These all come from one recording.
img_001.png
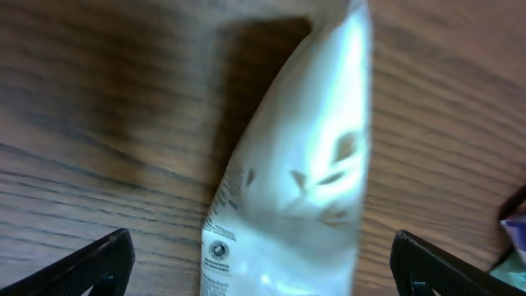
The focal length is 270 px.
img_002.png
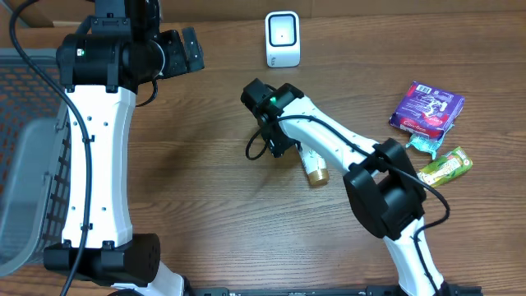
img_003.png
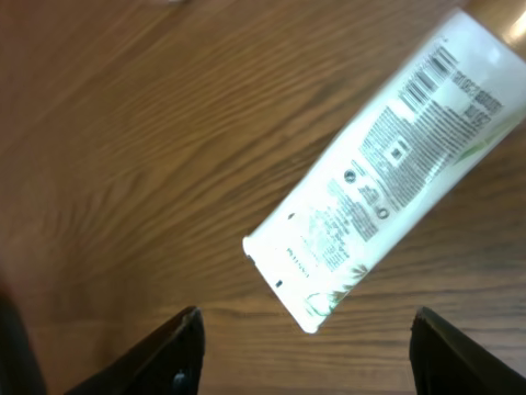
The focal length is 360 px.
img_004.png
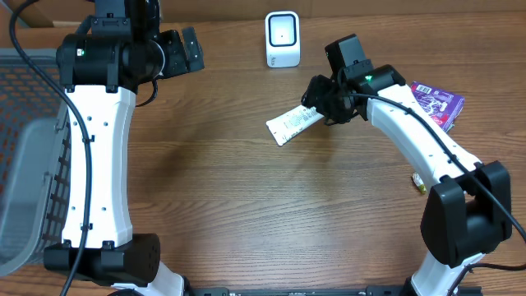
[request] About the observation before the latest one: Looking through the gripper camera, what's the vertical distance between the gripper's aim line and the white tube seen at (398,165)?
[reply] It's 18 mm up.
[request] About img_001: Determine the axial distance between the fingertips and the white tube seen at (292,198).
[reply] Estimated 9 mm.
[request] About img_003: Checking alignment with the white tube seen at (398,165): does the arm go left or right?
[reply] Right, no doubt.
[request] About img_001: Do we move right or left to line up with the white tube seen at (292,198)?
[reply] Right for the white tube seen at (292,198).
